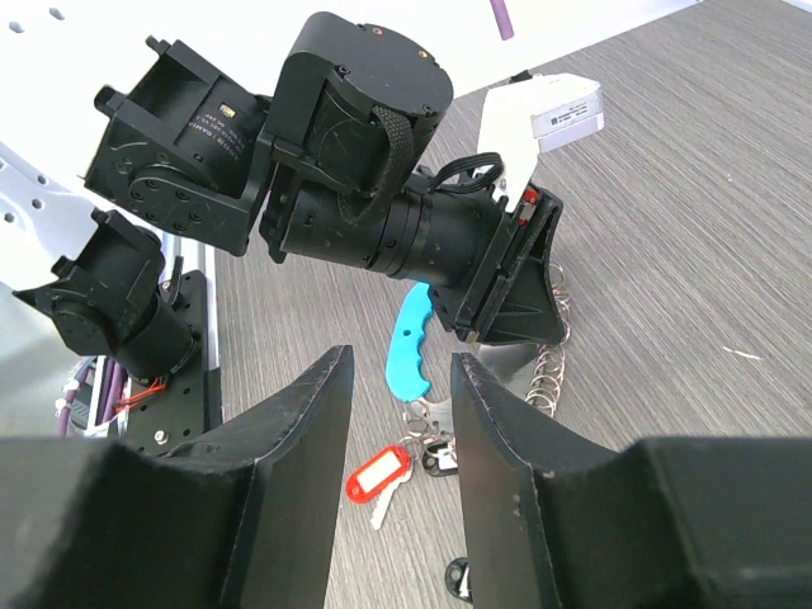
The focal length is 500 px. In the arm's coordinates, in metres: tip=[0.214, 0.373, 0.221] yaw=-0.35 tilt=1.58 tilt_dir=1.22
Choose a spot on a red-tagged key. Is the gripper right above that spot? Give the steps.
Red-tagged key: at (390, 463)
Going straight down, the gripper lands at: (478, 545)
Gap right in the picture ≈ -0.055 m
Gap up in the picture ≈ 0.054 m
Picture right, in the arm's axes = (cos(yaw), sin(yaw)) = (cos(-0.35), sin(-0.35)) = (0.939, -0.343)
Picture up, in the arm's axes = (-sin(yaw), cos(yaw)) = (0.343, 0.939)
Move = gap right * picture right + gap up * picture up = -0.055 * (0.939, -0.343) + 0.054 * (0.343, 0.939) = (-0.033, 0.070) m
New position = tip + move = (0.214, 0.373) + (-0.033, 0.070) = (0.181, 0.443) m
Distance to move = sqrt((-0.033)^2 + 0.070^2) = 0.077 m
Lined up (within 0.02 m)? 0.077 >= 0.02, so no
